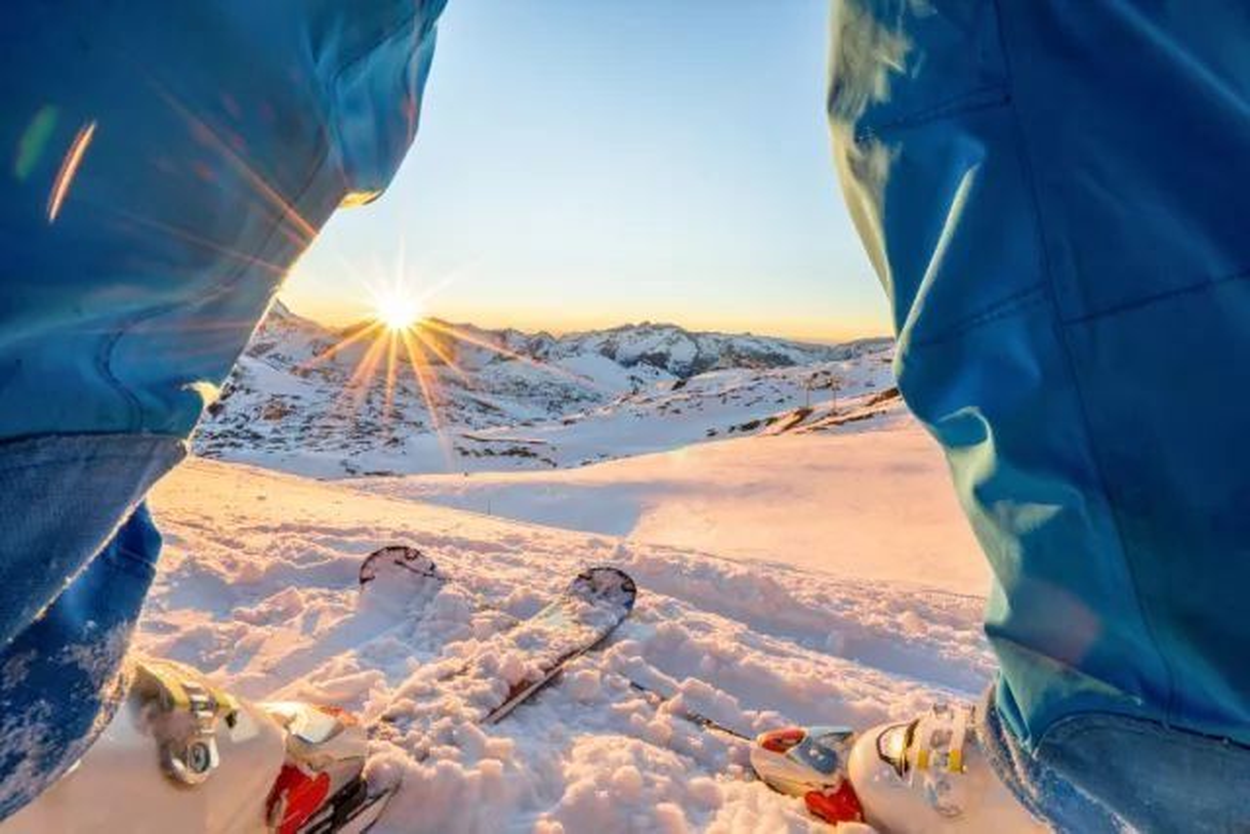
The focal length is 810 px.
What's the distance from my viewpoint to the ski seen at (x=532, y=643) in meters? 1.61
